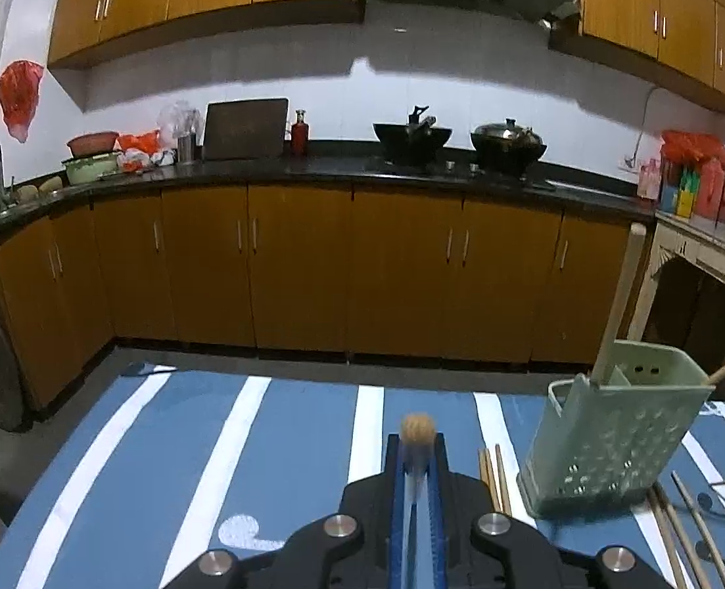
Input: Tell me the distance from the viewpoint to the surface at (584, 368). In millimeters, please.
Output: Looks like 1611 mm.
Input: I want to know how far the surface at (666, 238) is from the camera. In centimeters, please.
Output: Estimated at 118.4 cm.
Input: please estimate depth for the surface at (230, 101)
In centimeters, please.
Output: Its depth is about 178.2 cm.
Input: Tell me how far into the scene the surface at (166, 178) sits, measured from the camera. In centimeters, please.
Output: Maybe 143.3 cm.
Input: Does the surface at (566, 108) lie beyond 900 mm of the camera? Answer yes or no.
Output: Yes
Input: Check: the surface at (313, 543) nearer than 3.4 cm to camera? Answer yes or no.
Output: No
